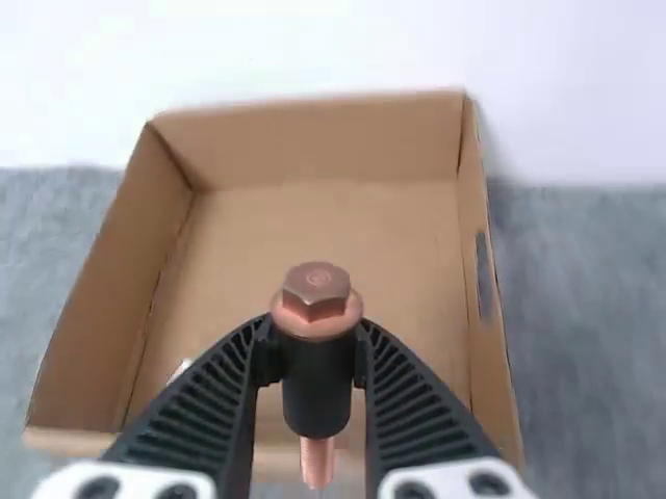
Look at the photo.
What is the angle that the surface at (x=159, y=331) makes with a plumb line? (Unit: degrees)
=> 66
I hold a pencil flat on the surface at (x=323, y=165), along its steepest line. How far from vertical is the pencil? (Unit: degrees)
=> 9
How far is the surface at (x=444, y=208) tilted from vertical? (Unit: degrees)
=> 84
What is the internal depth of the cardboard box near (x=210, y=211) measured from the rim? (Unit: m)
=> 0.062
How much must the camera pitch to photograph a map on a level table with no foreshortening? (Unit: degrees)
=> 36
